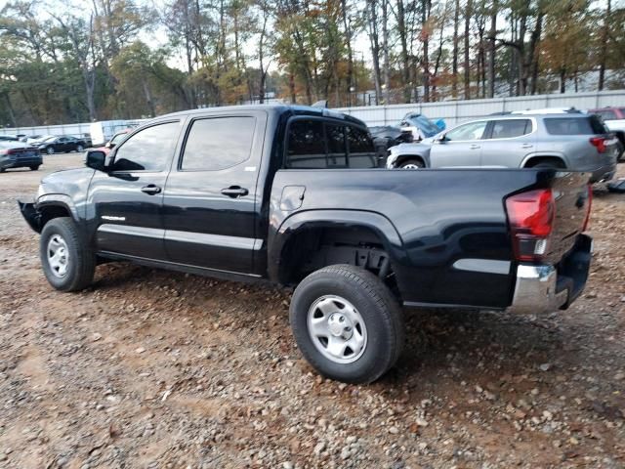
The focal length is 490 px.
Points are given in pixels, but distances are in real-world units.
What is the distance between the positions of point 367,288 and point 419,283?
31cm

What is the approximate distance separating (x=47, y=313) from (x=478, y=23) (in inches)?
1394

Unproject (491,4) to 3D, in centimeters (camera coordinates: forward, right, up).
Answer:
(2853, 1053, 1351)

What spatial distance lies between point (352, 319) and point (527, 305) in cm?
103

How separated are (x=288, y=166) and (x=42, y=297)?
3.10 metres

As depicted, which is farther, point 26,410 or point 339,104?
point 339,104

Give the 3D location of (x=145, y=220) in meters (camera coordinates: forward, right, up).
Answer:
(4.21, -1.44, 0.12)

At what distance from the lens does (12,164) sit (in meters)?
19.2

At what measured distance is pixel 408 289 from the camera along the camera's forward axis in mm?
2932

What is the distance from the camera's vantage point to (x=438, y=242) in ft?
9.09

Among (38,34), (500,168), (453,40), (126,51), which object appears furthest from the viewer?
(38,34)

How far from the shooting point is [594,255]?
5.55m

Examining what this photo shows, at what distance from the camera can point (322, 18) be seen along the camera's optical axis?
38.3 m

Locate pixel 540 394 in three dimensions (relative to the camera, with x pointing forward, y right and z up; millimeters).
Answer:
(2980, 1399, -980)

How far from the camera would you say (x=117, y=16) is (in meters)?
50.8

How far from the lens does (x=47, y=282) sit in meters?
5.39

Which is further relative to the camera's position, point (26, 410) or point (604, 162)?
point (604, 162)

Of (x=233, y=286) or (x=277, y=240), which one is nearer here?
(x=277, y=240)

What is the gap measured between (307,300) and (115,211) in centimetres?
226

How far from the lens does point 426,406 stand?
9.61 feet

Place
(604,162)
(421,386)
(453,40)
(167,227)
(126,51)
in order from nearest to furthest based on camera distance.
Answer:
(421,386) < (167,227) < (604,162) < (453,40) < (126,51)

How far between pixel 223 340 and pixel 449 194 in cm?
217

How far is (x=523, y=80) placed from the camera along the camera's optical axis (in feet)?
107
